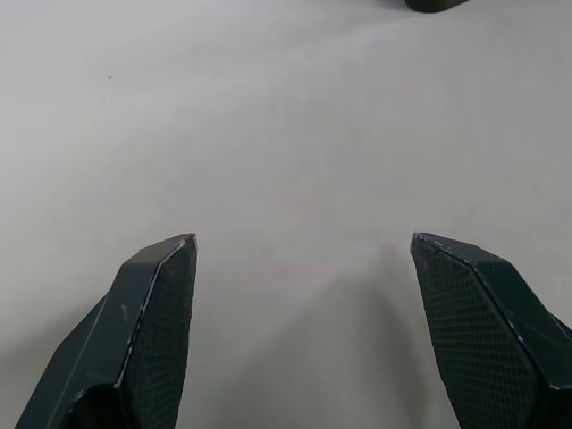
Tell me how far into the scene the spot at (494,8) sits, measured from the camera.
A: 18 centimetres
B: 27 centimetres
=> A
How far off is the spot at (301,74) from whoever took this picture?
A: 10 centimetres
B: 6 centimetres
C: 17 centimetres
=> C
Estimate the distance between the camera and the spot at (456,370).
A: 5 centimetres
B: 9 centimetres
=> B
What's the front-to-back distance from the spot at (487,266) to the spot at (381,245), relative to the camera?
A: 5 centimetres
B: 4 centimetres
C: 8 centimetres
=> B
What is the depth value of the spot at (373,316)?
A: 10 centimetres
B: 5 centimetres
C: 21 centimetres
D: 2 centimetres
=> A
